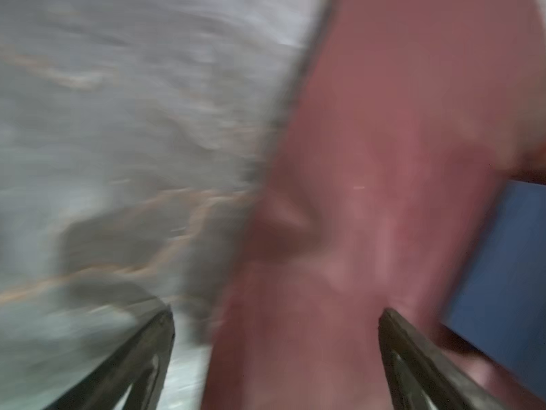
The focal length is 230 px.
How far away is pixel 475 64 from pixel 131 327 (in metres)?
0.213

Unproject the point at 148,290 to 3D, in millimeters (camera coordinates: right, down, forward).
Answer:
(-48, 31, 91)

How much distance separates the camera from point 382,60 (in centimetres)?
10.2

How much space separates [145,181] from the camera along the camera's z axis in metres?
0.080

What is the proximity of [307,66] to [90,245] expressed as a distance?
3.97 inches

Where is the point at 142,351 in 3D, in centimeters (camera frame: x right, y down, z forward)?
(-4.3, 4.5, 7.8)

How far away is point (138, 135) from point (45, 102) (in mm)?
23

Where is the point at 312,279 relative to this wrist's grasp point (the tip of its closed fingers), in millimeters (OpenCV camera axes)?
(20, -10, 28)

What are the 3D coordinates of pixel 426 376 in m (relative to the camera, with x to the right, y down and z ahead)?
(0.043, 0.045, 0.065)

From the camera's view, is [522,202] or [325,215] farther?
[522,202]

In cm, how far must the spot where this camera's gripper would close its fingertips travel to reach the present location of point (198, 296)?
3.5

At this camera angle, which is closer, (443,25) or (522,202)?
(443,25)

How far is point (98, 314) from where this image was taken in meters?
0.086

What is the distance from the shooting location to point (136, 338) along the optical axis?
0.079 metres

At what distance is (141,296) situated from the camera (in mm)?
90

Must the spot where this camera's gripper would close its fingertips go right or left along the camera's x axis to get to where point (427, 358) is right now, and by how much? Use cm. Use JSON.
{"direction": "right", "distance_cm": 4.4}

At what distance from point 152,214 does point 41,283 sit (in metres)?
0.038

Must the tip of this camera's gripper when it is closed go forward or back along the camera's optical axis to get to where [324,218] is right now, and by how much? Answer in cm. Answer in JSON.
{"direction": "forward", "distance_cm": 2.0}

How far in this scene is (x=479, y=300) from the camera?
180mm

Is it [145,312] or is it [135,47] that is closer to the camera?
[135,47]

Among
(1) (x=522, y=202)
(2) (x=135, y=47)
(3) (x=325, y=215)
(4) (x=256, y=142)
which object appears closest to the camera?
(2) (x=135, y=47)

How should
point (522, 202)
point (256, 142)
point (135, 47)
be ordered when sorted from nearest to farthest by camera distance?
point (135, 47)
point (256, 142)
point (522, 202)

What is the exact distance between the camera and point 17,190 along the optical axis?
2.64 inches

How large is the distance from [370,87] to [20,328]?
0.519 ft

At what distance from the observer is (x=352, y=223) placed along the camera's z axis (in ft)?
0.407

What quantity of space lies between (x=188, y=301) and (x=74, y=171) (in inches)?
2.39

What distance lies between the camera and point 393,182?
0.126m
